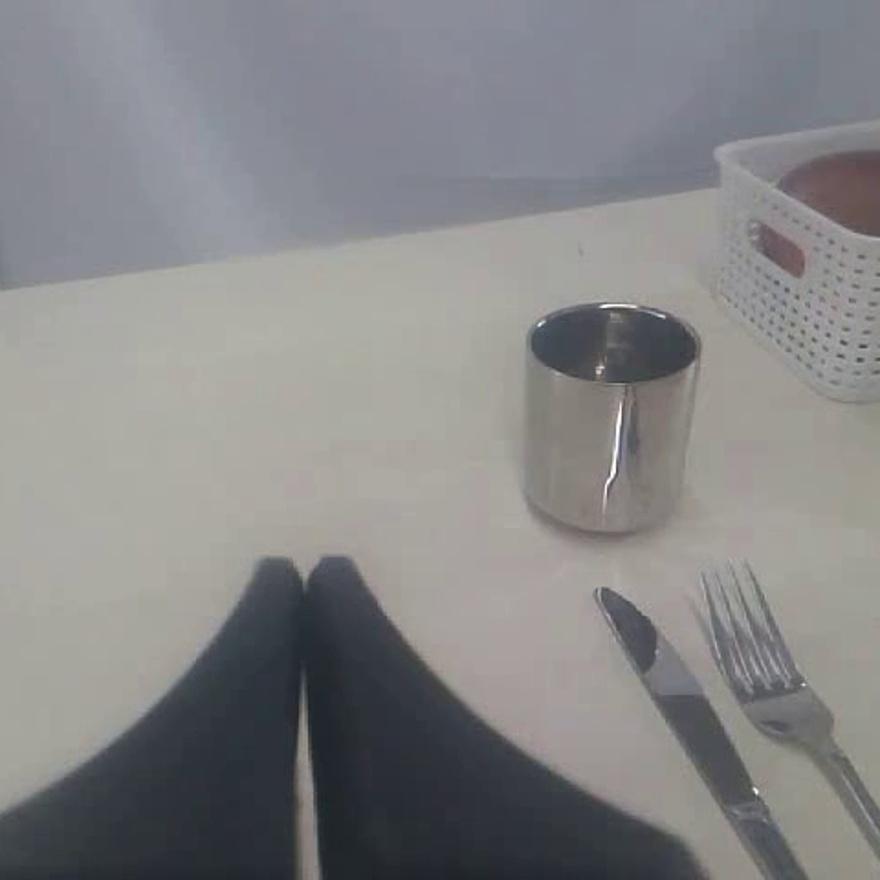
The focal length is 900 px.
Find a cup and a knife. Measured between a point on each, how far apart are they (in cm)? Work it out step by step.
Cup: pixel (593, 385), depth ≈ 33.2 cm
Knife: pixel (662, 670), depth ≈ 31.3 cm
Gap across the image ≈ 10.0 cm
Depth gap = 33.2 − 31.3 = 1.9 cm
Distance = √(gap across the image² + depth gap²) = √(10.0² + 1.9²) = 10.2 cm
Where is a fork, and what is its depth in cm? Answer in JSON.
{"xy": [783, 706], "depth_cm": 29.5}
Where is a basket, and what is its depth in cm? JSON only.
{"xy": [829, 319], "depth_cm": 43.2}
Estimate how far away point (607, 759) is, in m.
0.29
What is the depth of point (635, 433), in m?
0.34
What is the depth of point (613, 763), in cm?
28.8
